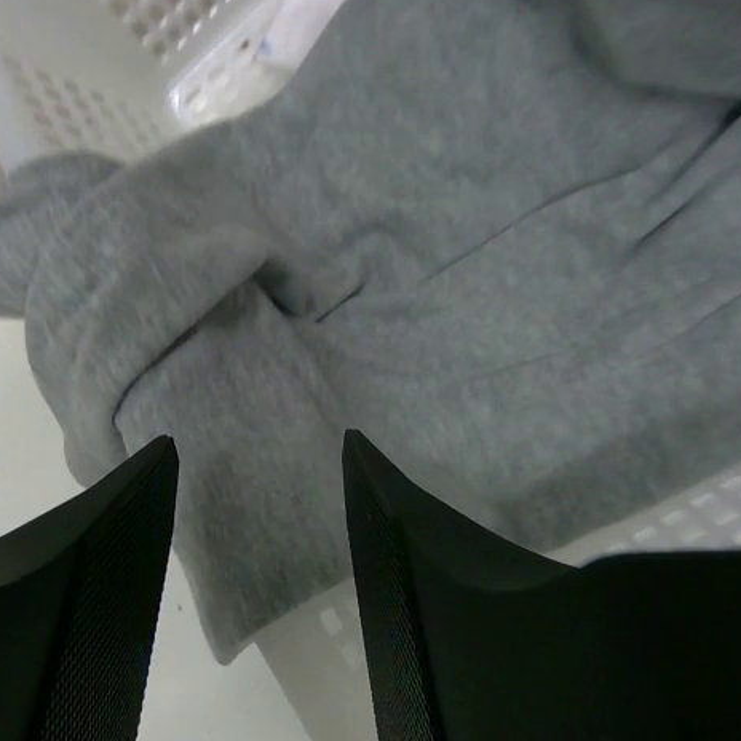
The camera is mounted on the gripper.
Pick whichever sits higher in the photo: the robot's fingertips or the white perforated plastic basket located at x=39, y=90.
the white perforated plastic basket located at x=39, y=90
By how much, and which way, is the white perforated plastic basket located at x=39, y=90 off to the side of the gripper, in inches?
left by 3.3 inches
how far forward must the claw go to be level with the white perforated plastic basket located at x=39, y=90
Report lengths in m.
0.150 meters
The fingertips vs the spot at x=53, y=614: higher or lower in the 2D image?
higher
